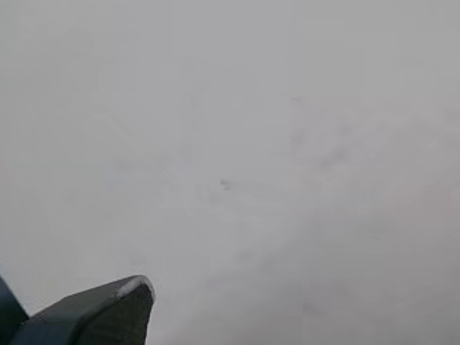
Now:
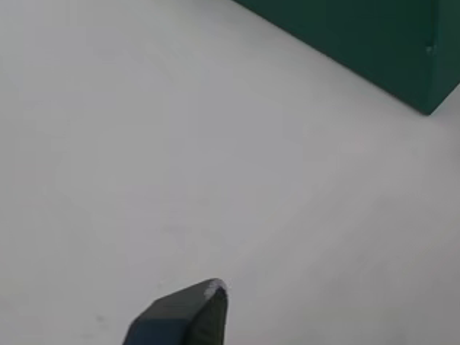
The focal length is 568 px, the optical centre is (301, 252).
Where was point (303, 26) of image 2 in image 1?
out of view
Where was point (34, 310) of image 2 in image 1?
[153, 169]
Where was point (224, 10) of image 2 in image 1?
out of view
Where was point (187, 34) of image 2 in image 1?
out of view
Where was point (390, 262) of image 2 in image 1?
out of view
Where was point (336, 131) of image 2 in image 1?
out of view
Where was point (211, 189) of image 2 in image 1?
[334, 55]
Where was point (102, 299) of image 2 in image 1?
[223, 158]
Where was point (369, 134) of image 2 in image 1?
out of view
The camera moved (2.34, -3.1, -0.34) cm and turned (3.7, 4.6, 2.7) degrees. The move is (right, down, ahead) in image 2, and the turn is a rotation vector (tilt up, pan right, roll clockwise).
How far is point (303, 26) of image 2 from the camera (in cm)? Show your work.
Same point in image 1: out of view, so can't triangulate
Depth ≈ 20.4 cm
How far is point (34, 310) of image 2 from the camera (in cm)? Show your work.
Same point in image 1: (153, 169)
Lens distortion: small
With the camera's turn undone = (153, 169) rotated by (-3.7, -4.6, -2.7) degrees = (101, 213)
Shift in y = 213 − 310 = -97 px
Pixels from centre = 213 − 252 = -39 px
Depth = (focal length × move down − pixels from centre × move ahead) ÷ shift = (568 × (-3.1) − (-39) × (-0.34)) ÷ (-97) = (-1760.8 − 13.26) ÷ (-97) = -1774.06 ÷ (-97) = 18.3 cm
